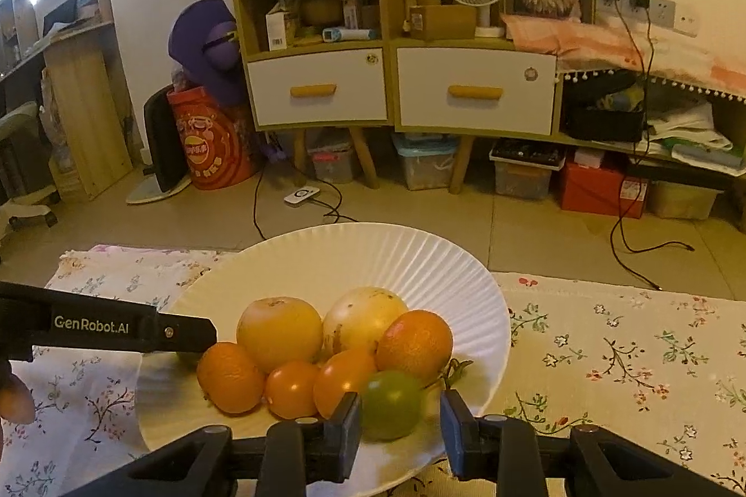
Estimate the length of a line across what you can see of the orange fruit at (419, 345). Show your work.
True size ≈ 3.2 cm
Endpoints: (384, 333), (450, 356)
Size in the image = sqrt((450 - 384)^2 + (356 - 333)^2) = 70 px
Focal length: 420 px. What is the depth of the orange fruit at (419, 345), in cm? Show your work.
Distance from the camera = focal length * true size / size in the image = 420 * 3.2 / 70 = 19.2 cm
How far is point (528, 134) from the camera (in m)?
0.889
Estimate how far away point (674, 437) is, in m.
0.191
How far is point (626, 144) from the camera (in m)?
0.819
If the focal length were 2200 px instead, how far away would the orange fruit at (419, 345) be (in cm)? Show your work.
Distance from the camera = focal length * true size / size in the image = 2200 * 3.2 / 70 = 100.6 cm
